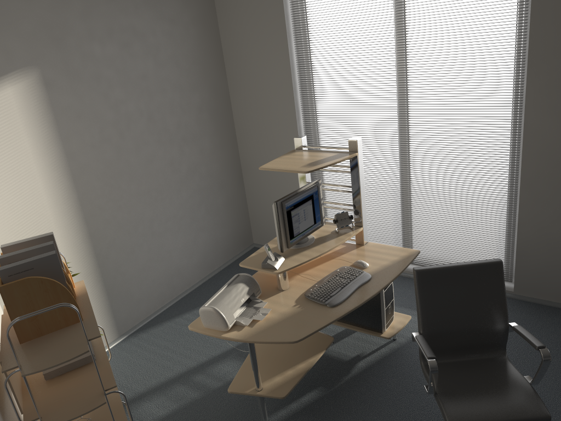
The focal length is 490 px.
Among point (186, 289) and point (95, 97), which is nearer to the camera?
point (95, 97)

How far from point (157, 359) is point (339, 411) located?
1.57 metres

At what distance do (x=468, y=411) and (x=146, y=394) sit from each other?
2.28 metres

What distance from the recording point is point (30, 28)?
334 cm

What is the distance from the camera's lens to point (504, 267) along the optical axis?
4148mm

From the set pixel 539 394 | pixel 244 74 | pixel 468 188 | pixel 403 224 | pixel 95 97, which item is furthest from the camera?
pixel 244 74

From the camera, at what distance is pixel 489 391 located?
248 cm

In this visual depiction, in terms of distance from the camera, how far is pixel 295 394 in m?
3.38

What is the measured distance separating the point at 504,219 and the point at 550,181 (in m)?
0.51

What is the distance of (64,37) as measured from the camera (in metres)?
3.54

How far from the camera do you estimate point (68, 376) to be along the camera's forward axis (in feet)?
6.84

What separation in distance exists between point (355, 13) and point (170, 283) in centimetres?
298

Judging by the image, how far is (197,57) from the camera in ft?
15.2

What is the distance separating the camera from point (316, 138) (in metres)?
4.85

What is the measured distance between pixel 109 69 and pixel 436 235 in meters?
3.13

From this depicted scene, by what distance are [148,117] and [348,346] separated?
2.56m

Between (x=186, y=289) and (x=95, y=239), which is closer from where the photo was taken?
(x=95, y=239)

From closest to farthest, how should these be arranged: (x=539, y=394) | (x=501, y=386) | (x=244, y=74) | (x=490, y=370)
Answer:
(x=501, y=386) → (x=490, y=370) → (x=539, y=394) → (x=244, y=74)

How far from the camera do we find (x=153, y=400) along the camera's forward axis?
350 cm

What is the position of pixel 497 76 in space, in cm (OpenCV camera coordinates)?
(161, -100, 362)

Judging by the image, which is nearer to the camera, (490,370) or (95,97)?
(490,370)

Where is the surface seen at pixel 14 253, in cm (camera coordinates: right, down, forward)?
(-109, 18, 200)

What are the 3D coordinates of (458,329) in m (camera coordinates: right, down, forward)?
(0.99, 0.66, 2.70)
